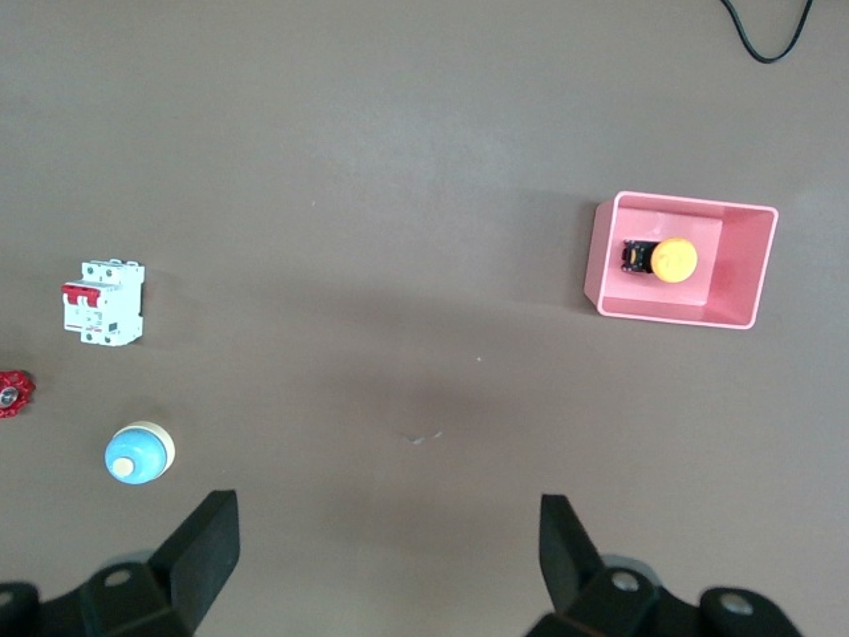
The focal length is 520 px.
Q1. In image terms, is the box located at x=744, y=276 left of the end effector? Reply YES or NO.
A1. NO

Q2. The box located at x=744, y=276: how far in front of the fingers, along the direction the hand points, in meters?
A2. 0.316 m or so.

